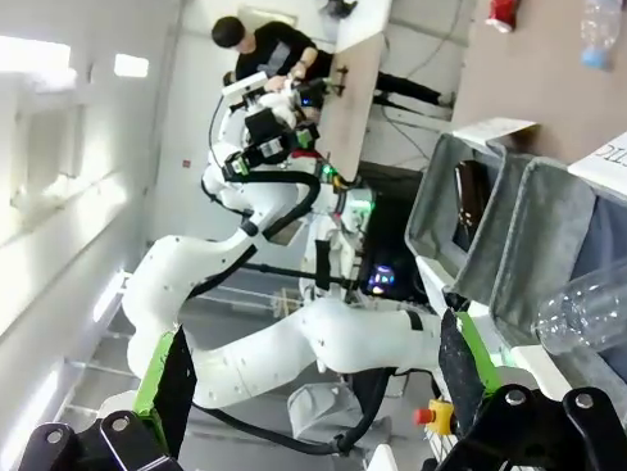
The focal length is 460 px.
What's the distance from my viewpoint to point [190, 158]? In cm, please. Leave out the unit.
538.8
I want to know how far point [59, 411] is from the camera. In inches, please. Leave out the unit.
114.8
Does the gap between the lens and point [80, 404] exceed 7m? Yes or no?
No
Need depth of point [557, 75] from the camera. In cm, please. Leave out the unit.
60.9
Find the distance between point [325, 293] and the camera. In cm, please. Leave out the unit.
196.3
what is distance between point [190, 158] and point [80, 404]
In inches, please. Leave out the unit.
126.2
